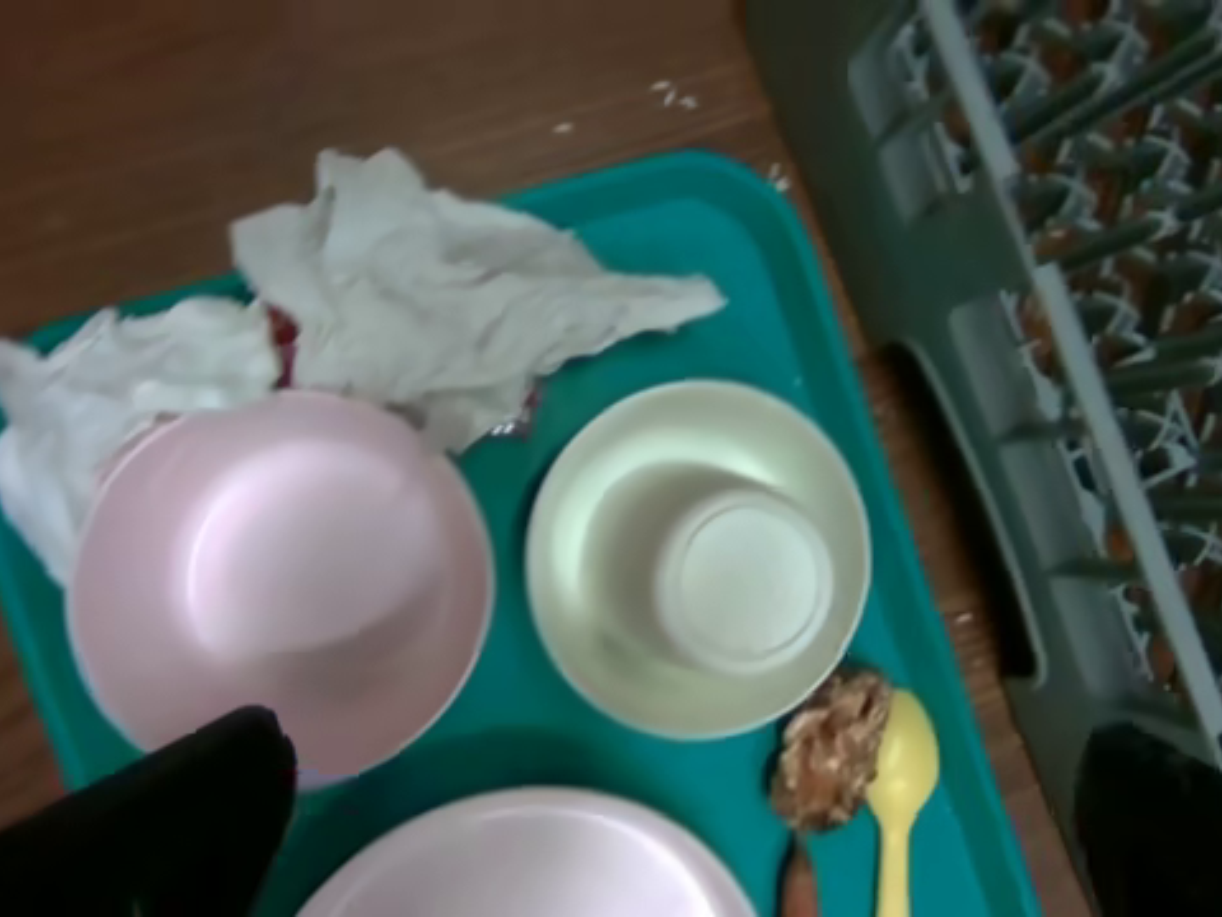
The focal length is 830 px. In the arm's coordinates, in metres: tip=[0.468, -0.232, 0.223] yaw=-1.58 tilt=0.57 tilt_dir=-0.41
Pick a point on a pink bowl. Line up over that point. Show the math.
Pink bowl: at (278, 587)
Spot straight below the gripper: (550, 601)
Gap right in the image ~ -0.090 m
Gap up in the image ~ 0.001 m
Image right, in the arm's axes = (cos(yaw), sin(yaw)) = (cos(-1.58), sin(-1.58)) = (-0.009, -1.000)
Image up, in the arm's axes = (-sin(yaw), cos(yaw)) = (1.000, -0.009)
Move = gap right * image right + gap up * image up = -0.090 * (-0.009, -1.000) + 0.001 * (1.000, -0.009) = (0.002, 0.090) m
New position = tip + move = (0.468, -0.232) + (0.002, 0.090) = (0.470, -0.142) m
Distance to move = sqrt(0.002**2 + 0.090**2) = 0.090 m
Lined up to begin with (within 0.02 m)? 0.090 >= 0.02, so no
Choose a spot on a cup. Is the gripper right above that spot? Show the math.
Cup: at (737, 574)
Spot straight below the gripper: (550, 601)
Gap right in the image ~ 0.050 m
Gap up in the image ~ 0.010 m
Image right, in the arm's axes = (cos(yaw), sin(yaw)) = (cos(-1.58), sin(-1.58)) = (-0.009, -1.000)
Image up, in the arm's axes = (-sin(yaw), cos(yaw)) = (1.000, -0.009)
Move = gap right * image right + gap up * image up = 0.050 * (-0.009, -1.000) + 0.010 * (1.000, -0.009) = (0.010, -0.050) m
New position = tip + move = (0.468, -0.232) + (0.010, -0.050) = (0.478, -0.282) m
Distance to move = sqrt(0.010**2 + (-0.050)**2) = 0.051 m
Lined up (within 0.02 m)? 0.051 >= 0.02, so no
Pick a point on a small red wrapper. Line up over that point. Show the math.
Small red wrapper: at (278, 332)
Spot straight below the gripper: (550, 601)
Gap right in the image ~ -0.081 m
Gap up in the image ~ 0.080 m
Image right, in the arm's axes = (cos(yaw), sin(yaw)) = (cos(-1.58), sin(-1.58)) = (-0.009, -1.000)
Image up, in the arm's axes = (-sin(yaw), cos(yaw)) = (1.000, -0.009)
Move = gap right * image right + gap up * image up = -0.081 * (-0.009, -1.000) + 0.080 * (1.000, -0.009) = (0.081, 0.080) m
New position = tip + move = (0.468, -0.232) + (0.081, 0.080) = (0.549, -0.152) m
Distance to move = sqrt(0.081**2 + 0.080**2) = 0.114 m
Lined up to begin with (within 0.02 m)? 0.114 >= 0.02, so no
